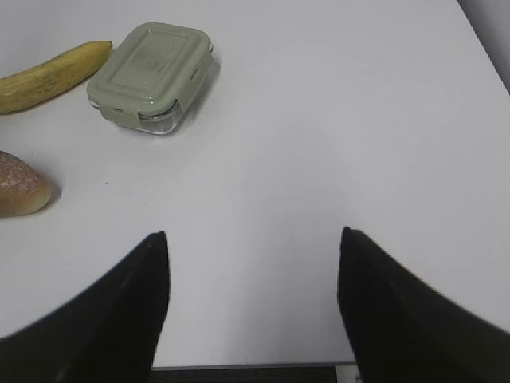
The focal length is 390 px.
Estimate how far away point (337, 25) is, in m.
0.548
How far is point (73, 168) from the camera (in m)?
0.425
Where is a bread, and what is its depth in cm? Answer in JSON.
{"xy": [20, 186], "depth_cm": 36.4}
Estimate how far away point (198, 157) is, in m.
0.427
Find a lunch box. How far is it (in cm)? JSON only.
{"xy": [151, 76], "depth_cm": 41.8}
